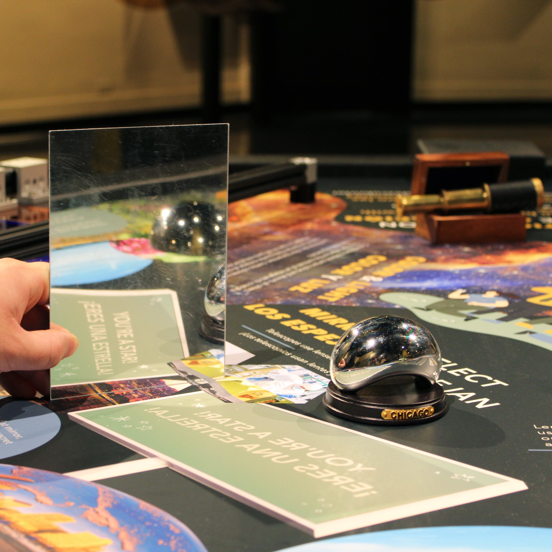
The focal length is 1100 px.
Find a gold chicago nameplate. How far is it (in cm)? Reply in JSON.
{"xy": [408, 413], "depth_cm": 64.5}
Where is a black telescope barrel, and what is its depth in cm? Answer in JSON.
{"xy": [513, 196], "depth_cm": 110.8}
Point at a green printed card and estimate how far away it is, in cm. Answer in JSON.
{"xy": [294, 461], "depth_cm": 59.9}
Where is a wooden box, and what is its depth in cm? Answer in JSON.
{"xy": [458, 179], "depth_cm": 116.6}
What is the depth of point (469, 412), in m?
0.667
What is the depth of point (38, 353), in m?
0.660
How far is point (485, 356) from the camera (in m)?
0.757
